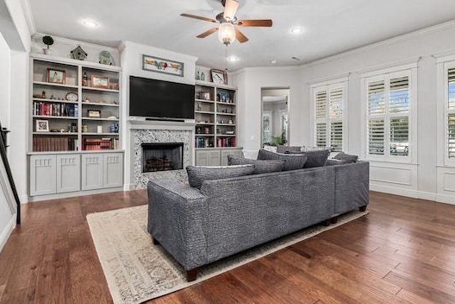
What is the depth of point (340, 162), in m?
3.422
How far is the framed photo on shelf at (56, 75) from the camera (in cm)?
469.7
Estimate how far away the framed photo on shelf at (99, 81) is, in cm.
507.8
